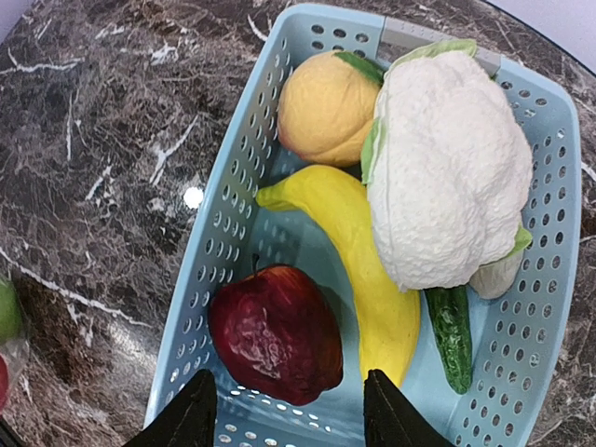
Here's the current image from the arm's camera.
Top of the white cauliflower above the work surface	138 mm
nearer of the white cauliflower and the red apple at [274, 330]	The white cauliflower
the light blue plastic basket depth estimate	161 mm
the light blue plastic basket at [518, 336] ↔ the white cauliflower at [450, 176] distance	146 mm
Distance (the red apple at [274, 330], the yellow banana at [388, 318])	59 mm
